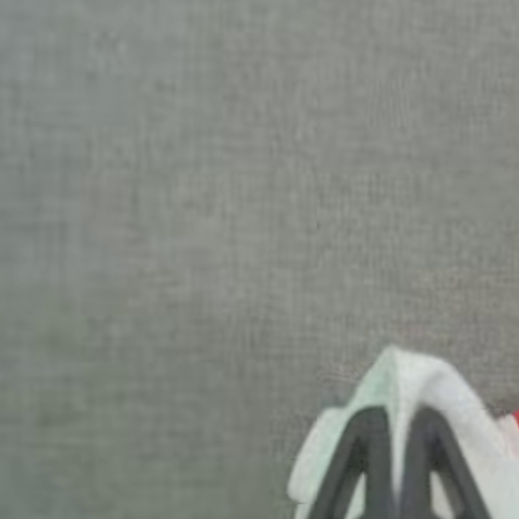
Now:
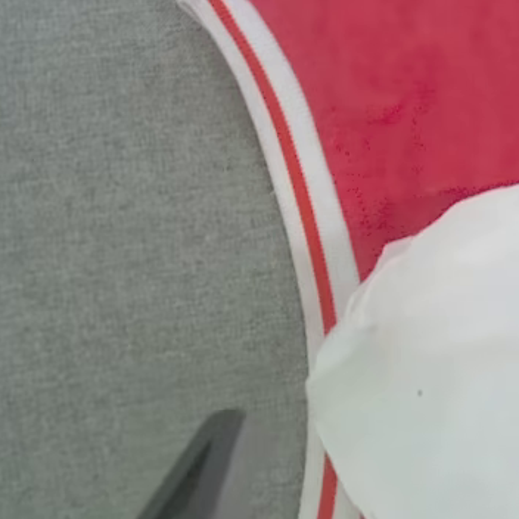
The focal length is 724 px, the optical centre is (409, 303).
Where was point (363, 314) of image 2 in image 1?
moved
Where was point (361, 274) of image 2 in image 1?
moved
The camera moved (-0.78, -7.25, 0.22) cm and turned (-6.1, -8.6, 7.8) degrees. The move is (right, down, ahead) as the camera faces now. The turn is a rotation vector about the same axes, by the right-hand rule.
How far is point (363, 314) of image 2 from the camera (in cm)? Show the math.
Same point in image 1: it moved, so can't triangulate
Depth ≈ 17.2 cm
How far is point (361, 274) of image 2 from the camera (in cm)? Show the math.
Same point in image 1: it moved, so can't triangulate
Depth ≈ 18.5 cm
